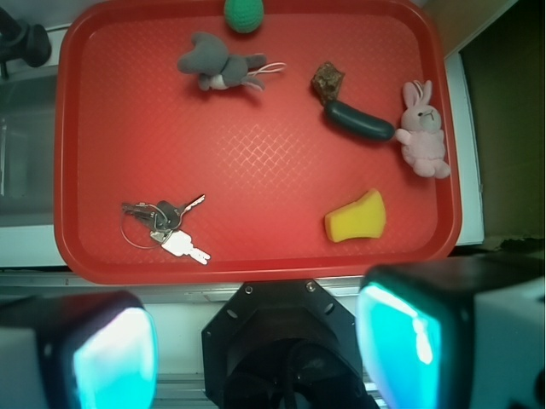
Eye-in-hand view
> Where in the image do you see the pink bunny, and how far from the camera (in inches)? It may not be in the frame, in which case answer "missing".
422,133, 11 in
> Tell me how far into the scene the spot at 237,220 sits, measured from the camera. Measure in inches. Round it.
11 in
